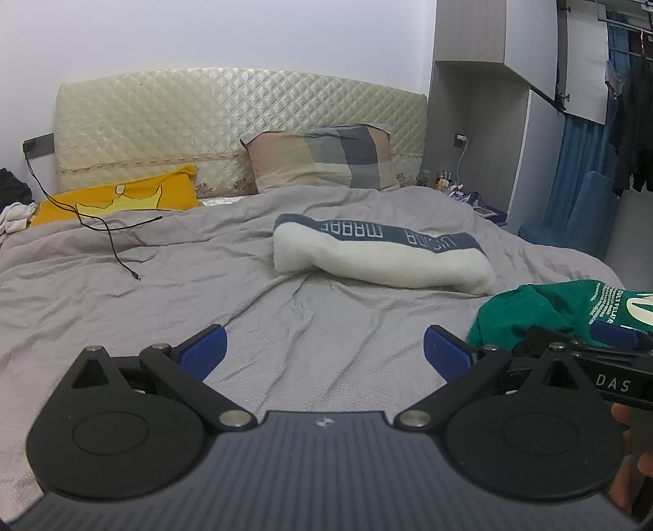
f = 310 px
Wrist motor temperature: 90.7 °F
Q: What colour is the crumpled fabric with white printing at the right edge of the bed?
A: Dark green
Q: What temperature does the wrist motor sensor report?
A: 90.7 °F
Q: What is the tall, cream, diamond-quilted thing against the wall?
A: It is the padded headboard of the bed.
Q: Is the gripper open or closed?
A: The gripper is open, with its two jaws spread wide apart.
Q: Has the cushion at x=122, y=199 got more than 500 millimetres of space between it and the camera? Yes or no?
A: Yes
